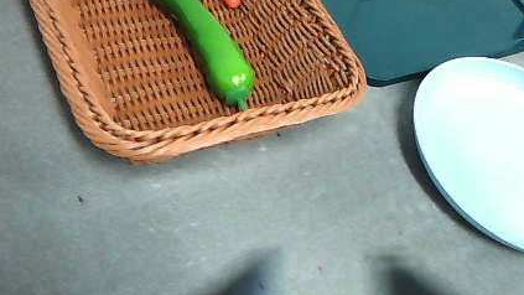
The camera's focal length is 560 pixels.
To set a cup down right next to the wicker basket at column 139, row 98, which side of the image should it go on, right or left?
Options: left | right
left

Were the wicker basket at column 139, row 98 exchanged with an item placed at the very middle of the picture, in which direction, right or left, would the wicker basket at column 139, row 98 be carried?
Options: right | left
right

